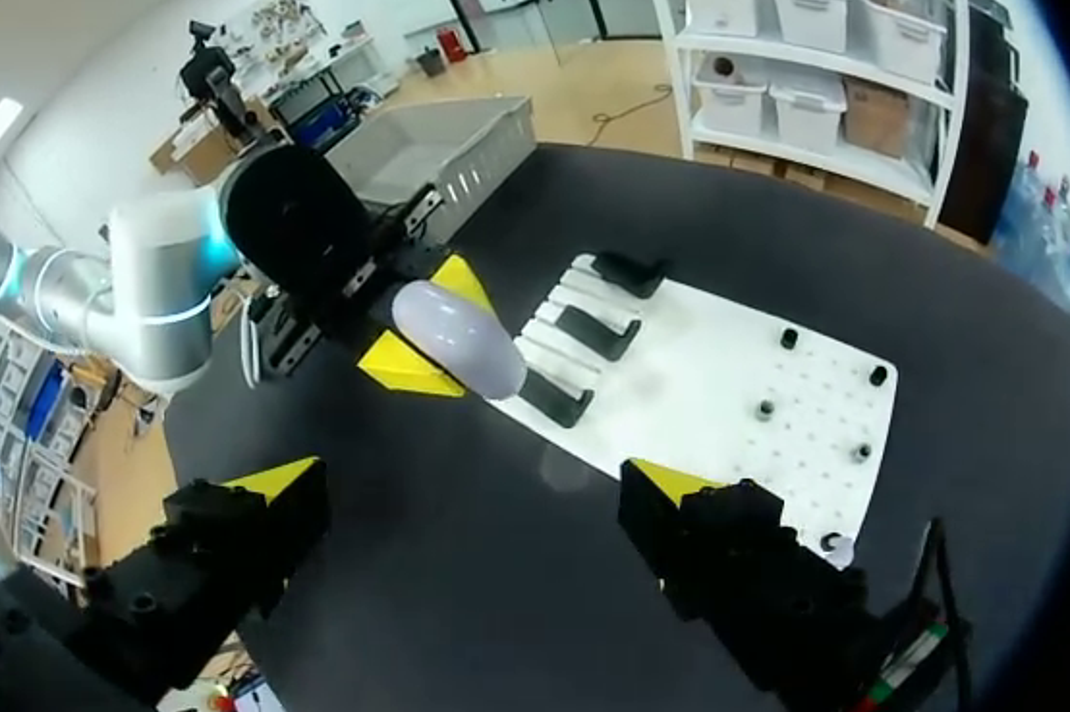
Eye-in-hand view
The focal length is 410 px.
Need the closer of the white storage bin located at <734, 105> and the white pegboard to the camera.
the white pegboard
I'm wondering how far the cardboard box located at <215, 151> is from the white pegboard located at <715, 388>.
131.2 inches
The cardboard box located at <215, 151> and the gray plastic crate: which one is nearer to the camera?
the gray plastic crate
